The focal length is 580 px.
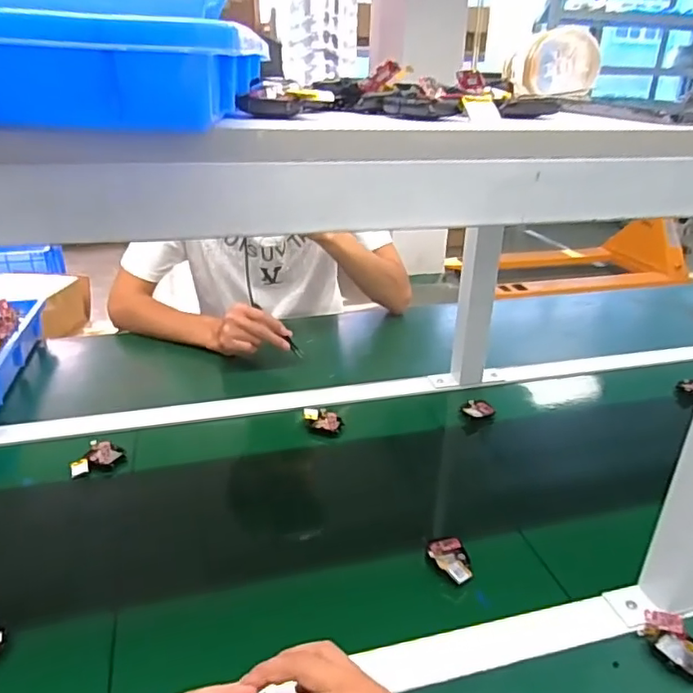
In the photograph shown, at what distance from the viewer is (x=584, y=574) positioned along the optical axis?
552mm

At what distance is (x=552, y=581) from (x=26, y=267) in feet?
8.386

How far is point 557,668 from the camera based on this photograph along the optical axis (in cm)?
46.7

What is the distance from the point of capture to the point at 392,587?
0.576m

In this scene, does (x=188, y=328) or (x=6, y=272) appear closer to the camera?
(x=188, y=328)

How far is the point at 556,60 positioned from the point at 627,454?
2.403ft

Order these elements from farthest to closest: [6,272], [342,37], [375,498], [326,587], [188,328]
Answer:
1. [6,272]
2. [375,498]
3. [188,328]
4. [326,587]
5. [342,37]

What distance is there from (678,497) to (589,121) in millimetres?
320

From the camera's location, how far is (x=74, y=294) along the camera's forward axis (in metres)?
2.366

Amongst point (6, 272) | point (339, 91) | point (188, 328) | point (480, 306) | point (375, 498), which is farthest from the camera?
point (6, 272)

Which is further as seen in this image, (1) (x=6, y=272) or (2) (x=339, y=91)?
(1) (x=6, y=272)

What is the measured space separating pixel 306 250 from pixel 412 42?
183.3cm

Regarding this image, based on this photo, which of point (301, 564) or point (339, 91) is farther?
point (301, 564)

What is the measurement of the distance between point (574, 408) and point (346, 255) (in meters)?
0.516

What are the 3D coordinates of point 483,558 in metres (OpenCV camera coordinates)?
(0.139, 0.215, 0.581)

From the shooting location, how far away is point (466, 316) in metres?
0.838

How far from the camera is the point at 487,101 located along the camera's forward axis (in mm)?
350

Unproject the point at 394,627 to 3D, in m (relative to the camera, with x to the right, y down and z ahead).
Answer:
(0.047, 0.275, 0.562)

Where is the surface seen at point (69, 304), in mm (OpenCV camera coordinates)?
(-1109, -168, 2334)

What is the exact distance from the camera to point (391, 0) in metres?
2.484

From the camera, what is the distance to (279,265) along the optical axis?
1.100 m

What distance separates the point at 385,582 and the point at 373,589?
0.57 inches

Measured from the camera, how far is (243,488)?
3.611ft
